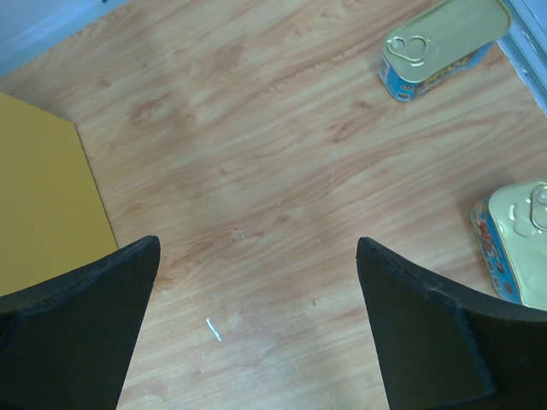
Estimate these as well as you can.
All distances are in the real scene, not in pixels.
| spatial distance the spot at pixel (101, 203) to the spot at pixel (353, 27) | 34.2 centimeters |
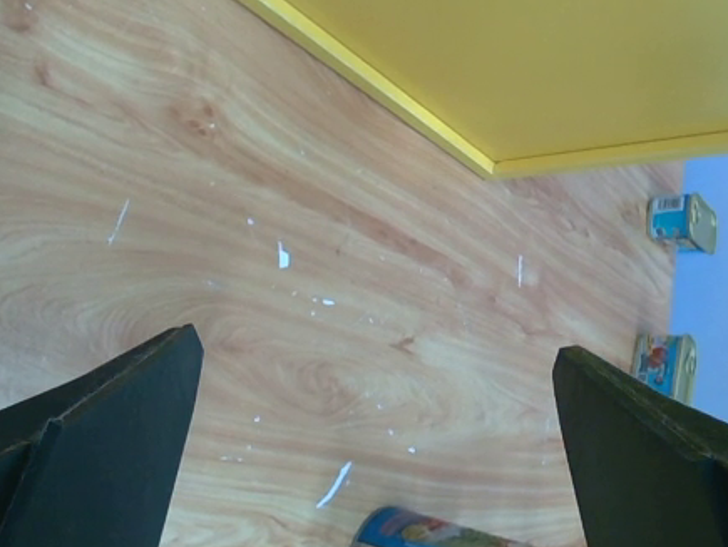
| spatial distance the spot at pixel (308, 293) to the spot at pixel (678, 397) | 50.3 centimeters |
